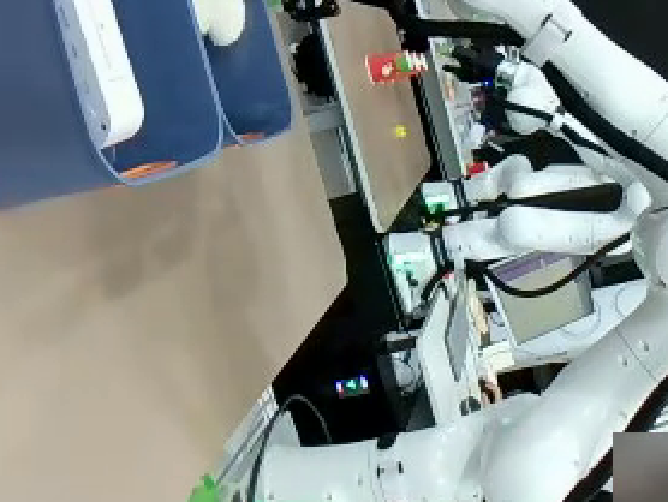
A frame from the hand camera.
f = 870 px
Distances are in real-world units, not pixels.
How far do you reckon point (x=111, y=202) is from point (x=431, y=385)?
I'd say 164 cm.
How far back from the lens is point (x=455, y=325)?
It's roughly 258 cm from the lens.
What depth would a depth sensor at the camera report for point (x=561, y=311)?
Around 338 cm.
